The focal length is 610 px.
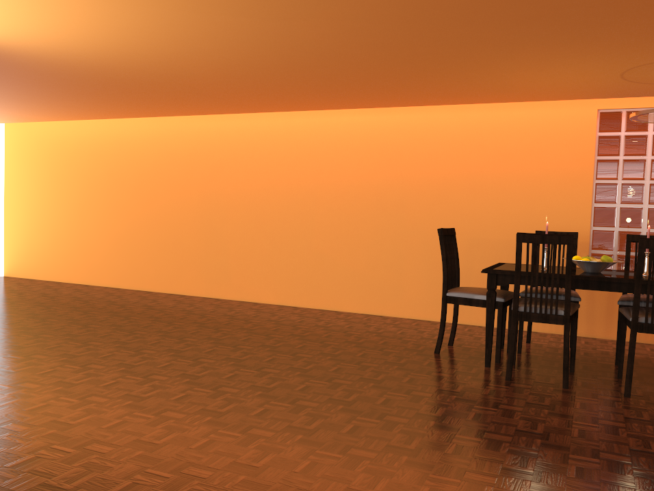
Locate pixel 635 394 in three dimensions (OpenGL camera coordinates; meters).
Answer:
(1.58, -0.76, -3.11)

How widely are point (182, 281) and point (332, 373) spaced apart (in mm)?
3220

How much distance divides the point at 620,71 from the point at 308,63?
1.75 meters

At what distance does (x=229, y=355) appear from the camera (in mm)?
3606

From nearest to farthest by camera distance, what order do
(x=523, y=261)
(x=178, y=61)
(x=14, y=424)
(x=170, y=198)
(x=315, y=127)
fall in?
1. (x=14, y=424)
2. (x=178, y=61)
3. (x=523, y=261)
4. (x=315, y=127)
5. (x=170, y=198)

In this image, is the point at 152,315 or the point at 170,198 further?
the point at 170,198

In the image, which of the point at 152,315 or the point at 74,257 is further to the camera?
the point at 74,257

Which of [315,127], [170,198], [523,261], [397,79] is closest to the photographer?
[397,79]

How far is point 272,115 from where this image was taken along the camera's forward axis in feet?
18.5

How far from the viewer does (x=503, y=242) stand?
191 inches

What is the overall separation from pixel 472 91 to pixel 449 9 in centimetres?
164

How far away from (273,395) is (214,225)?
3.33 meters

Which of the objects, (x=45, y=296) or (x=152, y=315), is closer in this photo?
(x=152, y=315)

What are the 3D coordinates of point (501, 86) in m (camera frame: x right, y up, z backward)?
(1.12, 1.01, -3.89)

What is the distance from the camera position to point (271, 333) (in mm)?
4312

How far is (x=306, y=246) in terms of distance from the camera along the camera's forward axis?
556 centimetres

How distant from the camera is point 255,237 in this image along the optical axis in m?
5.76

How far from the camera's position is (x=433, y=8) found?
249 centimetres

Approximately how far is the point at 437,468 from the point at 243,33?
213cm

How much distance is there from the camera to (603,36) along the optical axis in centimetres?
279

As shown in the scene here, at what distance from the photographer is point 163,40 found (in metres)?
3.09

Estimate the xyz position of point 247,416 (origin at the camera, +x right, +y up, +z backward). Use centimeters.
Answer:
(-33, -72, -254)

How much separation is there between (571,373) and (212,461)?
229 cm
